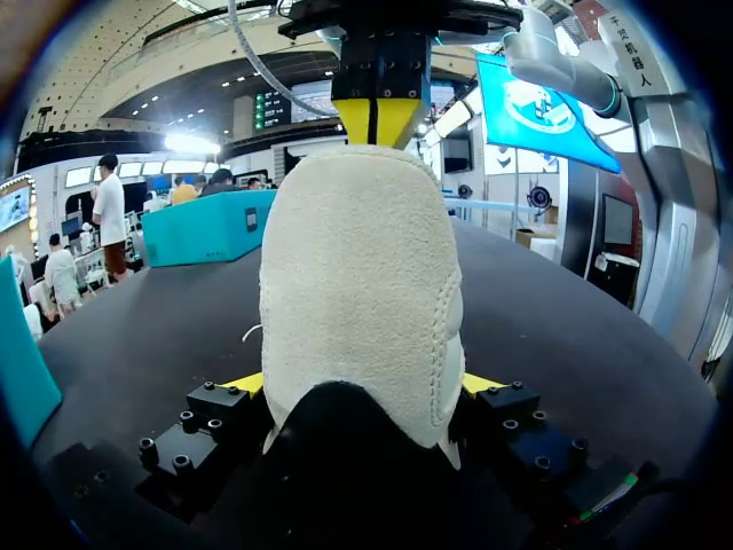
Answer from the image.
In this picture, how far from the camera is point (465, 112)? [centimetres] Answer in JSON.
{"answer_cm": 417.6}
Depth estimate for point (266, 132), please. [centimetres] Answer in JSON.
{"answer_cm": 508.2}
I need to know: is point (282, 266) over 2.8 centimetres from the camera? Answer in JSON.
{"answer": true}
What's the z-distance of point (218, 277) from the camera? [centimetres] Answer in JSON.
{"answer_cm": 34.9}
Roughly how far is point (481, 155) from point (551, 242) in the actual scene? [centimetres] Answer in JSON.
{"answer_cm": 359.8}
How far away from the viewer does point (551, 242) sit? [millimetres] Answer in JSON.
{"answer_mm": 1527}
